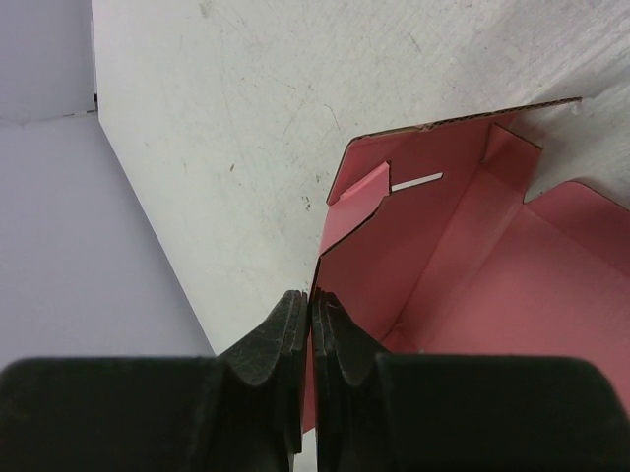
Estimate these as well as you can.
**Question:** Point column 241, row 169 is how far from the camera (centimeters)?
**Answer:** Around 34.4 cm

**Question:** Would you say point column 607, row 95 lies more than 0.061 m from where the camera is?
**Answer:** Yes

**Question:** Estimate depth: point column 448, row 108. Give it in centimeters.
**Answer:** Around 16.8 cm

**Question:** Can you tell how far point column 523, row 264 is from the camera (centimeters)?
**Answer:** Around 16.2 cm

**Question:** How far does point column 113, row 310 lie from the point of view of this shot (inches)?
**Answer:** Around 26.1 in

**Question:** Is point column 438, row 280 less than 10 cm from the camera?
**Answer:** No

